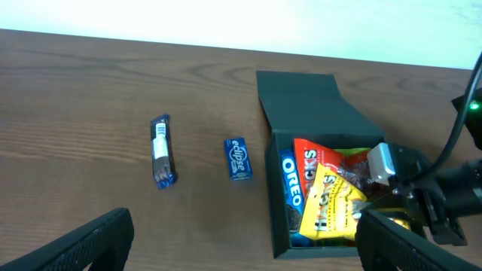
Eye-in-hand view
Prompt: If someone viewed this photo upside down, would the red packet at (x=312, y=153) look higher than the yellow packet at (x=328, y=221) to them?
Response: No.

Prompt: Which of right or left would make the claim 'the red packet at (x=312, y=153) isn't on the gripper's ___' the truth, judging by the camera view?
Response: Left.

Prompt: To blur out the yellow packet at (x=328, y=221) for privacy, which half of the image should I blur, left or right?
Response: Right.

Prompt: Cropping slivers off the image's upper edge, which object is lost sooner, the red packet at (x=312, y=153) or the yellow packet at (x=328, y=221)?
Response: The red packet.

